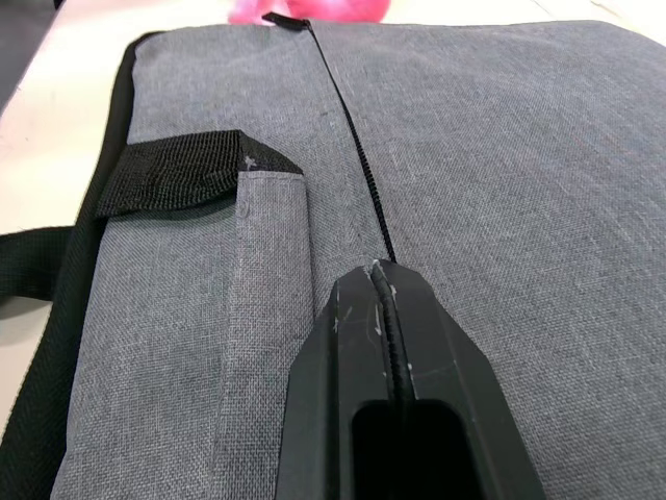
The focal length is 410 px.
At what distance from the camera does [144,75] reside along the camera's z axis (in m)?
0.18

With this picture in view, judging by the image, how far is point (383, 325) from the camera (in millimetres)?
68

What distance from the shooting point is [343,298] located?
75mm

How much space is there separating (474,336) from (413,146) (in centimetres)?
6.5

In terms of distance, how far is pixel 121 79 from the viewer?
0.18 m

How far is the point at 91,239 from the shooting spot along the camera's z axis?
117mm

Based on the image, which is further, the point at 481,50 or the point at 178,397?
the point at 481,50

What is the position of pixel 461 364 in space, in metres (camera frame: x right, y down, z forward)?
(0.019, 0.018, 0.063)

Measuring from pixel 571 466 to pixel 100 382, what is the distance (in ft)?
0.31

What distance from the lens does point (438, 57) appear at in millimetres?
176

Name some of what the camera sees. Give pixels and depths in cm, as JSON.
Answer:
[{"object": "zipper", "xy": [370, 185], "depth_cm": 11.9}]

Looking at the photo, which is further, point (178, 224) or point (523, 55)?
point (523, 55)

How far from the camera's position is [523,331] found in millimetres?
90

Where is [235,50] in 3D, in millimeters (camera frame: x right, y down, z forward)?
(-48, -93, 195)

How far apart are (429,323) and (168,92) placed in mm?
153

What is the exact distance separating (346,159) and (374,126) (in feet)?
0.06

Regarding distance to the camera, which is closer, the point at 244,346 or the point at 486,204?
the point at 244,346

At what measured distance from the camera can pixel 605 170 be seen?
0.407ft
